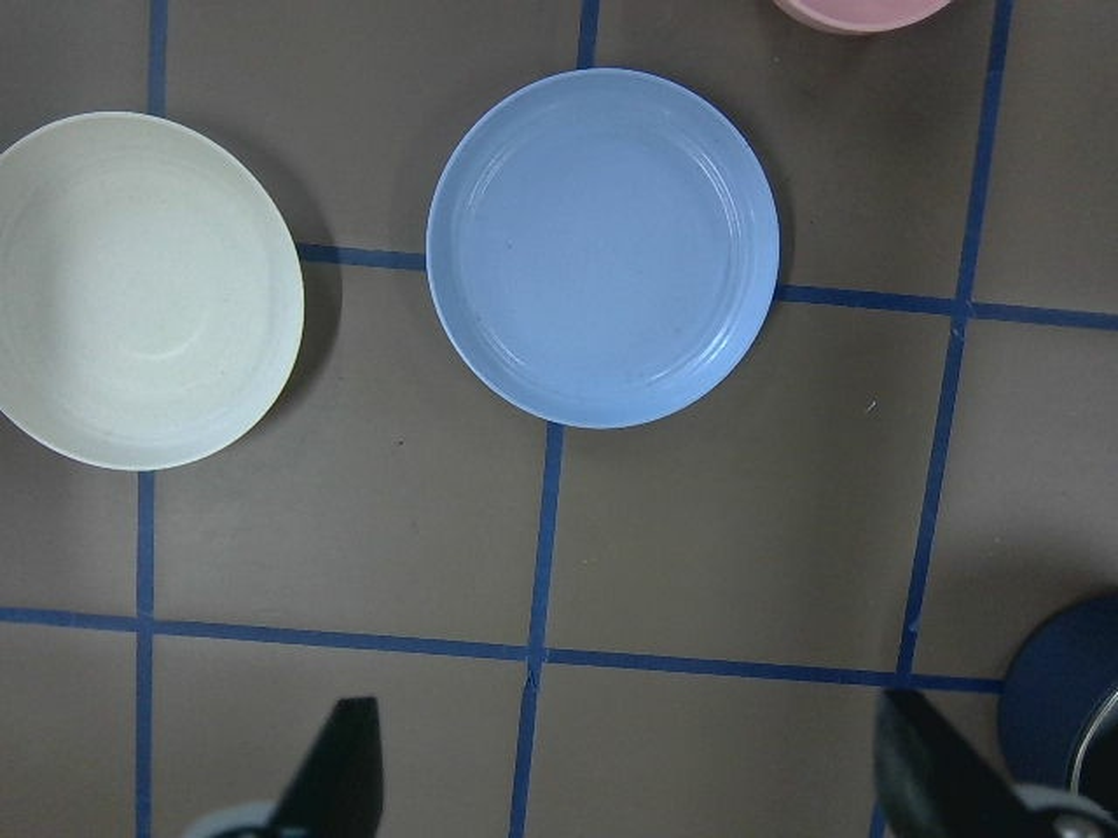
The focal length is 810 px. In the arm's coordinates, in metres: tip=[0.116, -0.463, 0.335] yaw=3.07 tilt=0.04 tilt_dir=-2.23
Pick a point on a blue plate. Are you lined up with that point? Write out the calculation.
Blue plate: at (603, 234)
Going straight down, the gripper lands at: (572, 467)
Gap right in the image ≈ 0.020 m
Gap up in the image ≈ 0.141 m
Image right, in the arm's axes = (cos(yaw), sin(yaw)) = (cos(3.07), sin(3.07)) = (-0.997, 0.072)
Image up, in the arm's axes = (-sin(yaw), cos(yaw)) = (-0.072, -0.997)
Move = gap right × image right + gap up × image up = 0.020 × (-0.997, 0.072) + 0.141 × (-0.072, -0.997) = (-0.030, -0.139) m
Goal = tip + move = (0.116, -0.463) + (-0.030, -0.139) = (0.086, -0.602) m
Distance to move = √((-0.030)² + (-0.139)²) = 0.142 m
Lined up (within 0.02 m)? 0.142 ≥ 0.02, so no
